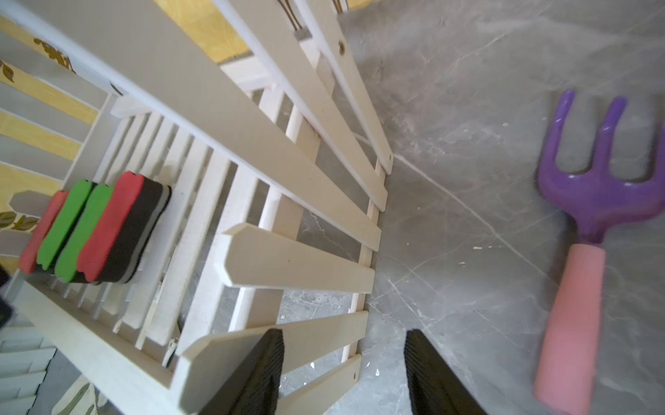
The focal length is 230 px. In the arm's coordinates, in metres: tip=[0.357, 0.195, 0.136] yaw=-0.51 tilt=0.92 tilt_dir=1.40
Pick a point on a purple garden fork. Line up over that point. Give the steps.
Purple garden fork: pixel (597, 201)
Going straight down, the gripper lands at: (401, 325)
Error right in the image: about 0.152 m
Error up in the image: about 0.081 m
Image right, in the arm's axes = (cos(yaw), sin(yaw)) = (cos(-0.51), sin(-0.51)) = (0.873, -0.488)
Image up, in the arm's axes = (-sin(yaw), cos(yaw)) = (0.488, 0.873)
Move = error right * image right + error up * image up = 0.152 * (0.873, -0.488) + 0.081 * (0.488, 0.873) = (0.172, -0.003) m
Target = tip + move = (0.357, 0.195) + (0.172, -0.003) = (0.529, 0.192) m
Length of the move = sqrt(0.172^2 + (-0.003)^2) = 0.172 m
Lined up already (within 0.02 m)? 0.172 >= 0.02, so no
